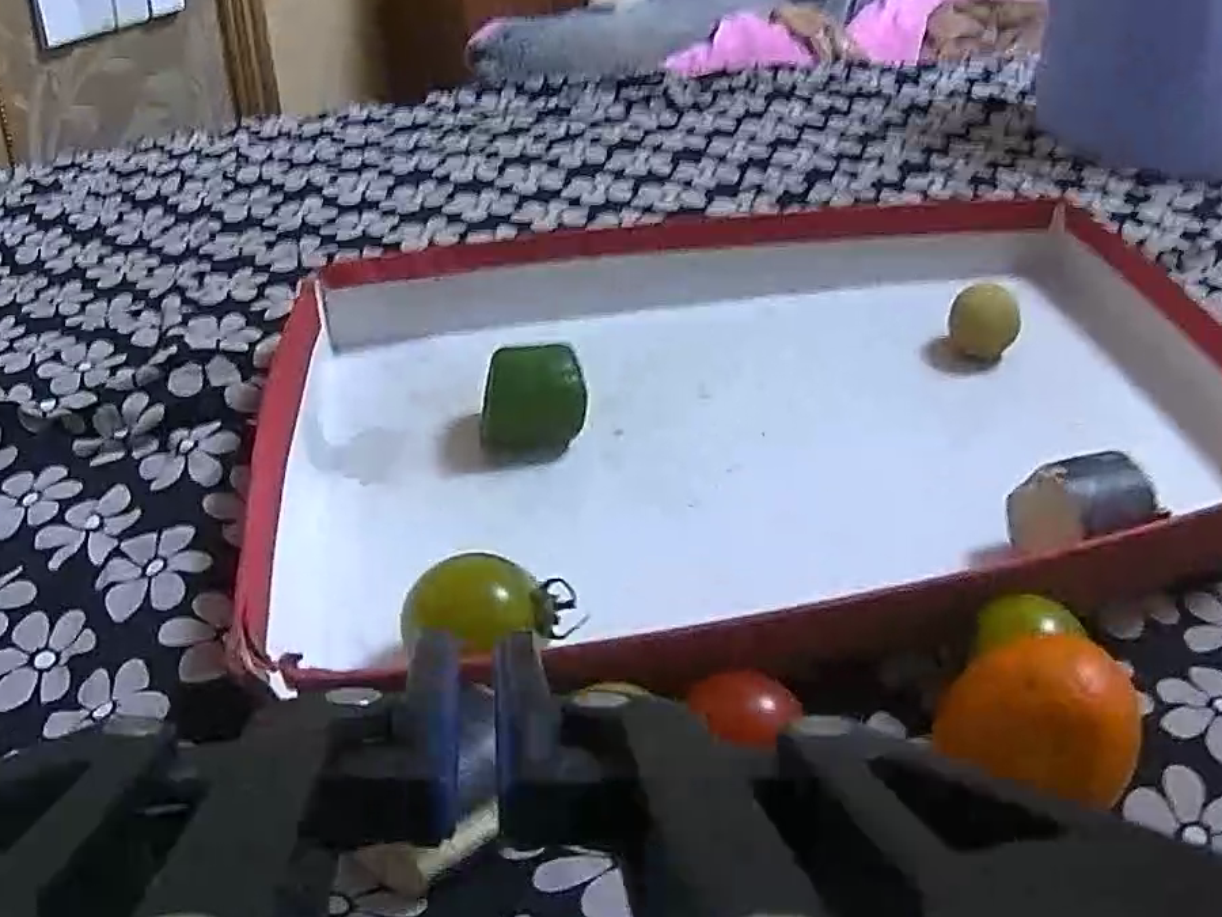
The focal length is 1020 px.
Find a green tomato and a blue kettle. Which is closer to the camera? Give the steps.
Green tomato: at (473, 595), depth ≈ 22.3 cm
Blue kettle: at (1152, 74), depth ≈ 48.9 cm
Compare the depths: 22.3 < 48.9
Answer: green tomato
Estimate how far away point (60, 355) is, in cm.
40.4
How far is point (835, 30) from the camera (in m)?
1.16
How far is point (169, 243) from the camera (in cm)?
50.4
